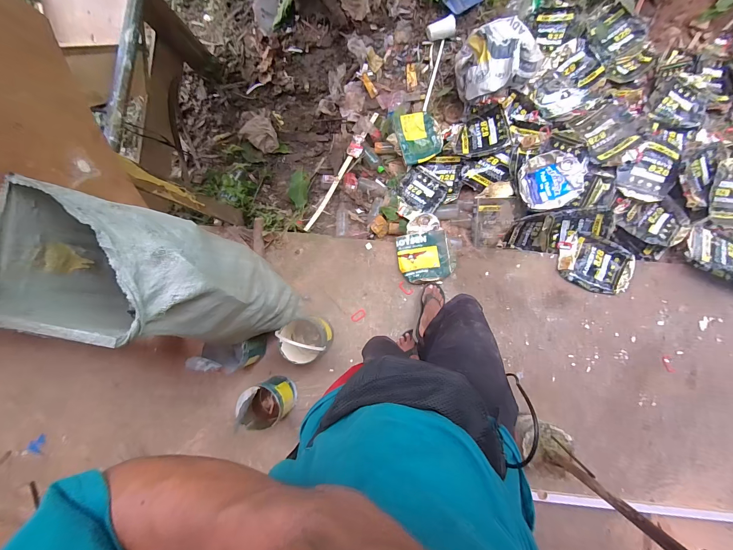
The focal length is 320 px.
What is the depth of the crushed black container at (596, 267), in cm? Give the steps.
Endpoints: (557, 254), (633, 275)
Actual size ≈ 31.9 cm
Size in the image = √((633 - 557)² + (275 - 254)²) = 79 px
Distance = focal length · actual size / size in the image = 320 · 31.9 / 79 = 129.2 cm
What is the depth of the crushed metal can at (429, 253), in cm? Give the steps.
Endpoints: (425, 213), (425, 283)
Actual size ≈ 29.4 cm
Size in the image = 283 - 213 = 70 px
Distance = focal length · actual size / size in the image = 320 · 29.4 / 70 = 134.4 cm
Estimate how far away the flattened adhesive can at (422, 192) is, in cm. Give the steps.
Endpoints: (403, 176), (440, 205)
Actual size ≈ 22.3 cm
Size in the image = √((440 - 403)² + (205 - 176)²) = 47 px
Distance = focal length · actual size / size in the image = 320 · 22.3 / 47 = 151.8 cm
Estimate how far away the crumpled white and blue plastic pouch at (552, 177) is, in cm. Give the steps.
Endpoints: (517, 179), (584, 179)
Actual size ≈ 27.8 cm
Size in the image = 584 - 517 = 67 px
Distance = focal length · actual size / size in the image = 320 · 27.8 / 67 = 132.8 cm
